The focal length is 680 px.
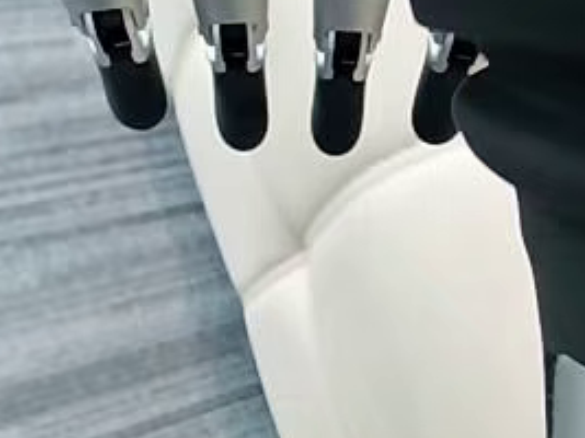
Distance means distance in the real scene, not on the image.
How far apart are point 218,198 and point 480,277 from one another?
0.287 meters

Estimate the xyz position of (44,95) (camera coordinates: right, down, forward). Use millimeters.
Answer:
(-233, -116, 657)

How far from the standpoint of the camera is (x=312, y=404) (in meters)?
0.457

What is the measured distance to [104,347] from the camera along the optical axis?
58.9 centimetres

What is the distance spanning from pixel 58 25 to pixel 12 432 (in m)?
0.389

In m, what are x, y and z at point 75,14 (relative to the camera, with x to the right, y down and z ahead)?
(-0.048, -0.045, 0.155)

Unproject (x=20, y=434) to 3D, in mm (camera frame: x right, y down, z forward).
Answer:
(-222, 177, 546)

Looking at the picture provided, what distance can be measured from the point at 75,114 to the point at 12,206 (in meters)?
0.110

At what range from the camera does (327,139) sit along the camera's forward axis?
8.08 inches

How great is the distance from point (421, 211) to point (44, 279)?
15.42 inches

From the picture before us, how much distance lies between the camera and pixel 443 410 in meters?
0.320

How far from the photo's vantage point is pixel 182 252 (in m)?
0.641

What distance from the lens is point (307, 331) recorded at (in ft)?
1.456

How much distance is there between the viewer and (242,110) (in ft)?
0.606

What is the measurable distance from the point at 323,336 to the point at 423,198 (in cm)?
12.9

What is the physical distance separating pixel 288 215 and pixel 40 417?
0.965 ft

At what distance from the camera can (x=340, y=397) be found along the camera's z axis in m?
0.406

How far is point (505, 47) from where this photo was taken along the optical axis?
5.7 centimetres
